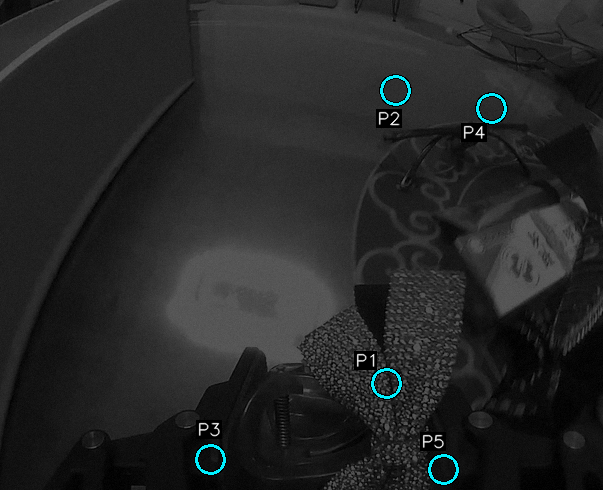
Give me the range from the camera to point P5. About 2.3 in.
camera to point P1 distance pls About 3.3 in.
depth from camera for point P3 About 2.5 in.
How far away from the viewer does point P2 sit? About 10.5 in.
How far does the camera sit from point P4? About 10.9 in.
